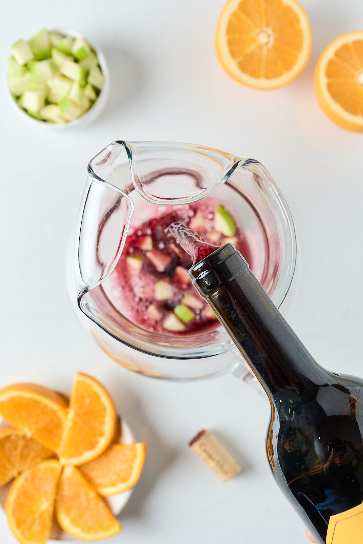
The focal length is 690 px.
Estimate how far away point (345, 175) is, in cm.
55.3
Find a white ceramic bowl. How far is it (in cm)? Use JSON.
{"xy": [89, 112], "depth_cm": 54.2}
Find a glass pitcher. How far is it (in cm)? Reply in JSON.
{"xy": [147, 197], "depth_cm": 45.5}
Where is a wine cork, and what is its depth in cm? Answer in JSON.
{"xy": [214, 455], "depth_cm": 54.8}
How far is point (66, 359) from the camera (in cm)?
56.6
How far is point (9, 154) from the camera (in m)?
0.569
